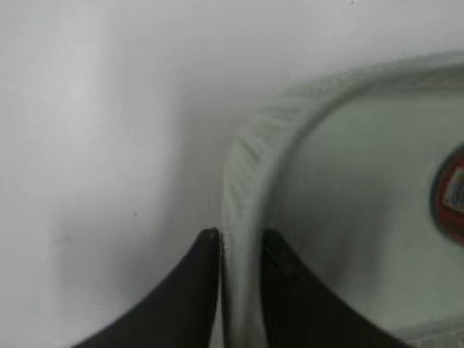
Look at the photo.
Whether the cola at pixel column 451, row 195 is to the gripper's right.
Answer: Yes.
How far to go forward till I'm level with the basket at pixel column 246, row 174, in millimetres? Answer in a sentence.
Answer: In the pointing direction, the distance still to close between the jaws and the basket at pixel column 246, row 174 is 44 millimetres.
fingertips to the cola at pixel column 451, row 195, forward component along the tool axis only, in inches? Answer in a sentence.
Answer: Along the gripper's pointing direction, the cola at pixel column 451, row 195 lies ahead of the fingertips by 2.2 inches.
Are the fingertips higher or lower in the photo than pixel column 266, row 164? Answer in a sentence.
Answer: In the photo, the fingertips appear lower than pixel column 266, row 164.
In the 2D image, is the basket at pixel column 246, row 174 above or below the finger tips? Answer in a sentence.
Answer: In the 2D image, the basket at pixel column 246, row 174 is above the finger tips.
